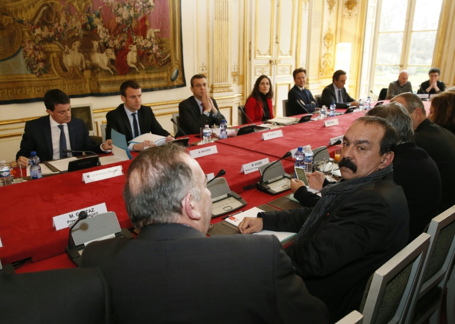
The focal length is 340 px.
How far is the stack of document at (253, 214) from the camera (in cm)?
156.4
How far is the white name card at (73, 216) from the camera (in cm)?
147.6
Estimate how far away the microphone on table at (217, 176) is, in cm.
158.6
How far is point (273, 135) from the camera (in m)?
3.09
